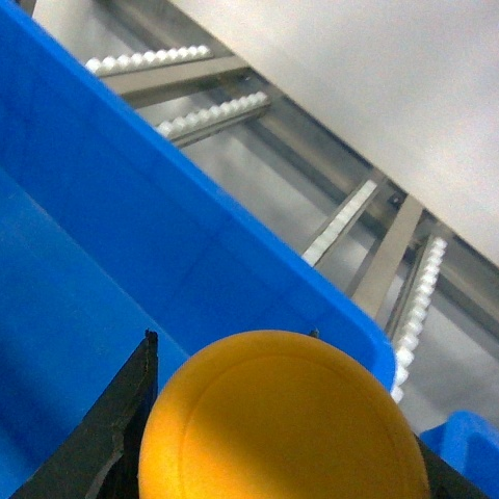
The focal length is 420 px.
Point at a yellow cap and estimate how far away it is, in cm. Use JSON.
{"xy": [270, 415], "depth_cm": 6.1}
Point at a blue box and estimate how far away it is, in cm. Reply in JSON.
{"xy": [30, 229], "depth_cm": 40.0}
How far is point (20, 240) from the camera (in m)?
0.39
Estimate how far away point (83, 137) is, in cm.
33.4
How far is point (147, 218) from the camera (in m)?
0.33
